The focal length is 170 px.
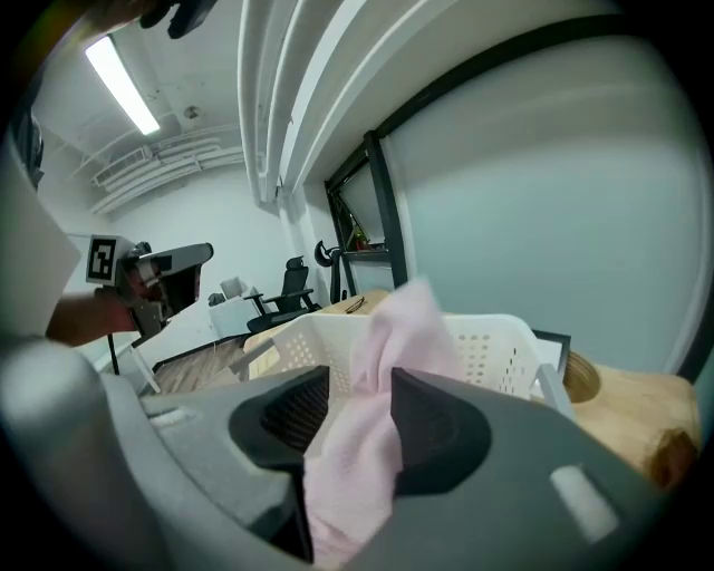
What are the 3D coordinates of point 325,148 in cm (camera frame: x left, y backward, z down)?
(24.1, -104.8, -102.9)

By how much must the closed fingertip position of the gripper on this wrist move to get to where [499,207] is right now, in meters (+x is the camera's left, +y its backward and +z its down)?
(-0.651, -0.483, -0.406)

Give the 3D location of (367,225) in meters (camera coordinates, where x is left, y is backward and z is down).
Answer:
(-0.117, -1.836, -0.677)

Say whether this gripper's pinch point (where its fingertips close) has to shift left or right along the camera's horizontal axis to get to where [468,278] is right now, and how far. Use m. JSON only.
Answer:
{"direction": "right", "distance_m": 0.638}

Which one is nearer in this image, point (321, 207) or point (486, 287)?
point (486, 287)

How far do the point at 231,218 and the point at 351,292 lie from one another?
2.23m

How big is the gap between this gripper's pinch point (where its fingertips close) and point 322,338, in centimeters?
22.8

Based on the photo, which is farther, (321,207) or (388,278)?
(321,207)

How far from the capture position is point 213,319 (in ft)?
5.89

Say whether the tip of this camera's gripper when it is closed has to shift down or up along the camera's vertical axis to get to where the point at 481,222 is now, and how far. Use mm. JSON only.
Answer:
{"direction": "up", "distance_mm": 365}

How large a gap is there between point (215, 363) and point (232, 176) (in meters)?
2.84

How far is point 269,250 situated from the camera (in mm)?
2552

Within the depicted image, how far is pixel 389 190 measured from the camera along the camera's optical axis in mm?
1060

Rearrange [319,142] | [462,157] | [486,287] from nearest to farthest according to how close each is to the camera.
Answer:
1. [462,157]
2. [486,287]
3. [319,142]

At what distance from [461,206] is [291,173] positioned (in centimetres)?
185.7

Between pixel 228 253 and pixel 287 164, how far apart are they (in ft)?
5.46

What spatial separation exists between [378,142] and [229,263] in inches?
103.17

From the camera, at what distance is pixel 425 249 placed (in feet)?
3.48

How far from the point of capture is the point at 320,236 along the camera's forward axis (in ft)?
6.09

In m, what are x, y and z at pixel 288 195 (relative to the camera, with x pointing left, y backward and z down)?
(1.017, -2.214, -1.331)

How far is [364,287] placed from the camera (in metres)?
1.99

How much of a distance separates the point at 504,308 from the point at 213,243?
3397 mm

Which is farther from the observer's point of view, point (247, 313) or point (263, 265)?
point (263, 265)

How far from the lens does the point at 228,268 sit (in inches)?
89.58

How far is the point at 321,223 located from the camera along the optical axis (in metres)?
1.84

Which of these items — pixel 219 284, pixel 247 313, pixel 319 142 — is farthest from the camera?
pixel 219 284

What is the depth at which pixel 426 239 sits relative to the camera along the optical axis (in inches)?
40.27
